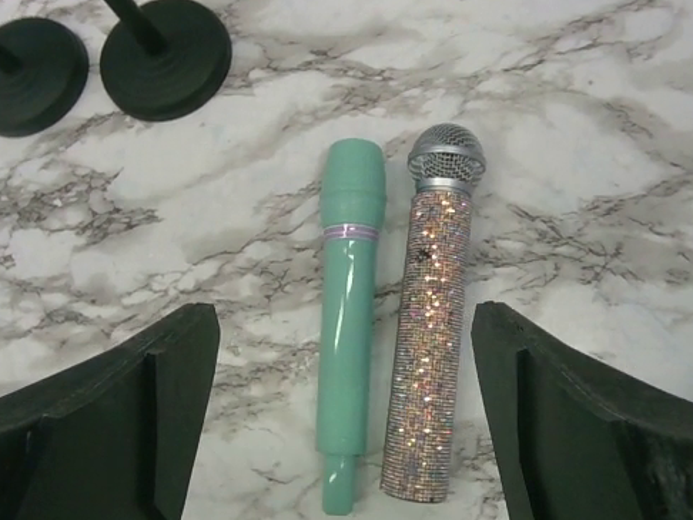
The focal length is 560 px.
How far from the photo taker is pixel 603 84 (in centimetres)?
39.2

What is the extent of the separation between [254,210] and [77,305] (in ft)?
0.49

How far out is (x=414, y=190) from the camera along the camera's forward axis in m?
0.40

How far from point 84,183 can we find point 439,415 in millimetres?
325

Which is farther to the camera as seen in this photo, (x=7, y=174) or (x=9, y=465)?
(x=7, y=174)

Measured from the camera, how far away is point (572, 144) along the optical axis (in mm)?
385

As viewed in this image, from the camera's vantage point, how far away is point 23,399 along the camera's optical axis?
0.09 metres

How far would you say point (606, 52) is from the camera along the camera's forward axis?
39.8 centimetres

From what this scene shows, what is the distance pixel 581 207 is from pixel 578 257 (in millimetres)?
35

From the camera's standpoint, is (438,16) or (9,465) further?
(438,16)

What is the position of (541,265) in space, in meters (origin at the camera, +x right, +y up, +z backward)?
(0.130, -0.004, -0.369)

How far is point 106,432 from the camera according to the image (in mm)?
89

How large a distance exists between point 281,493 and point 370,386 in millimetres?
92

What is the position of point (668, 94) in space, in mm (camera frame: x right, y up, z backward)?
(228, 117, -382)

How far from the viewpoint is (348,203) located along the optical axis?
362 mm

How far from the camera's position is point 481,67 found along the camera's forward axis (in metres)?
0.41

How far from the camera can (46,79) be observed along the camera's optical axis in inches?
18.11

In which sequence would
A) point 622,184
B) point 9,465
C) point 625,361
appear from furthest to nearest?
point 622,184
point 625,361
point 9,465

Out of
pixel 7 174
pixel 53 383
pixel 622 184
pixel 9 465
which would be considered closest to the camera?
pixel 9 465

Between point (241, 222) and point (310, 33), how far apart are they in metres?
0.17

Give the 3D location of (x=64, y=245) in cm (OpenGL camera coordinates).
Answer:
(-21.6, 1.1, -43.6)

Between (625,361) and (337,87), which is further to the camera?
(337,87)

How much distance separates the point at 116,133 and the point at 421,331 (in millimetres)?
296
